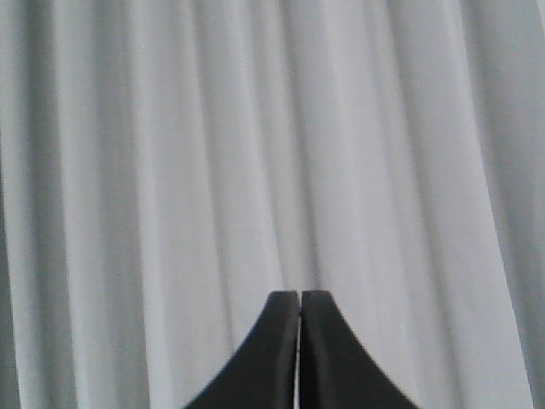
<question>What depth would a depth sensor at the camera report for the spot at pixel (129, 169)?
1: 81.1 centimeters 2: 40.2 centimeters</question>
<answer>1</answer>
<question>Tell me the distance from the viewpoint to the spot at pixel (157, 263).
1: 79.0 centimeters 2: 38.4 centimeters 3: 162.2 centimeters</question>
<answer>1</answer>
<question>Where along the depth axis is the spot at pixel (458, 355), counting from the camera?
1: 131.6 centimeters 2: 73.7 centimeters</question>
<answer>2</answer>
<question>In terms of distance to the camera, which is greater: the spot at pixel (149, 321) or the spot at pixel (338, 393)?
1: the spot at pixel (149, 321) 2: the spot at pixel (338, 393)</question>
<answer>1</answer>
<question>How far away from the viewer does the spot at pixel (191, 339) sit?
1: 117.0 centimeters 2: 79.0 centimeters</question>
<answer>2</answer>
